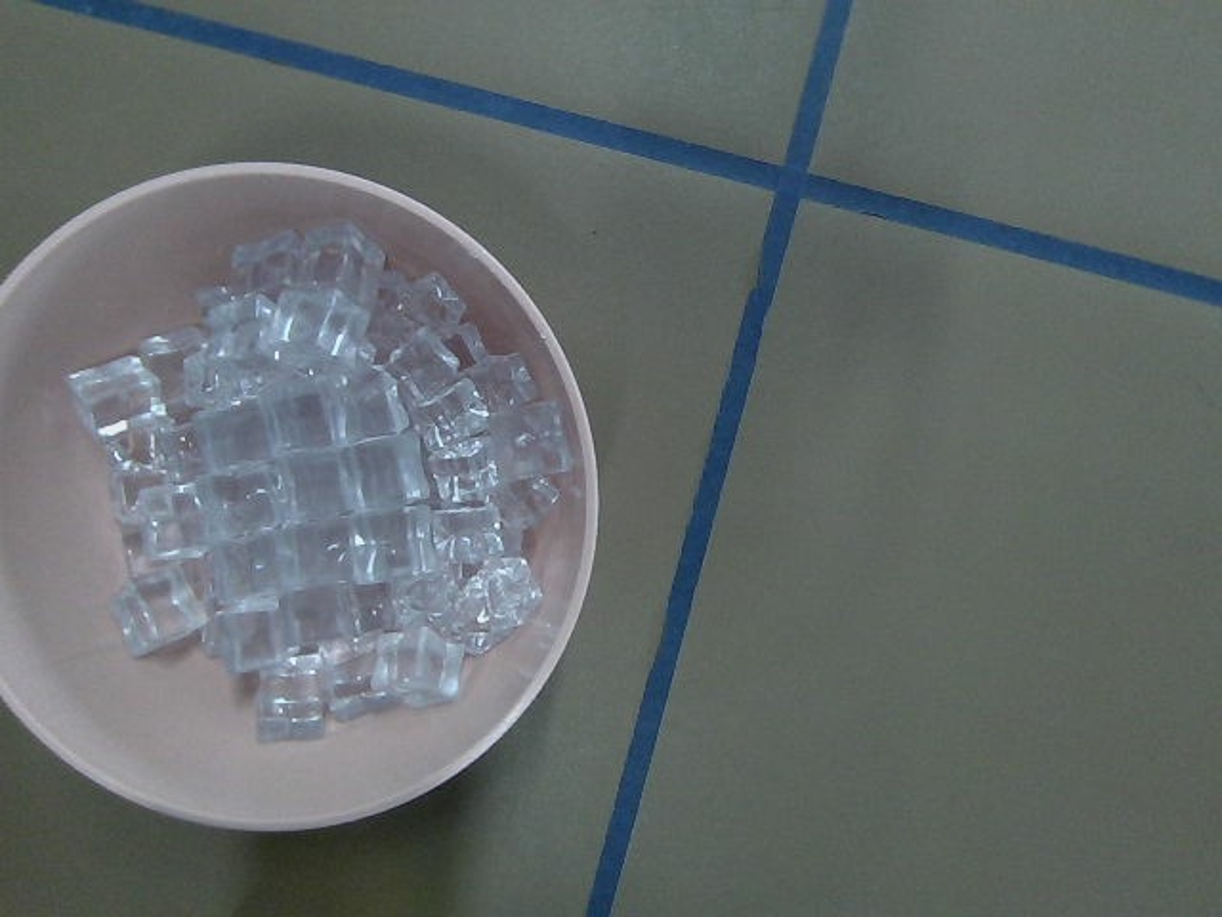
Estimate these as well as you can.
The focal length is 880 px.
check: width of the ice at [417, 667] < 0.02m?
no

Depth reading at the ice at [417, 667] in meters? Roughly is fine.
From the viewpoint of this photo, the ice at [417, 667] is 0.31m away.

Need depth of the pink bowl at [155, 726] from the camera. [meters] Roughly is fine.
From the lens, the pink bowl at [155, 726] is about 0.30m away.

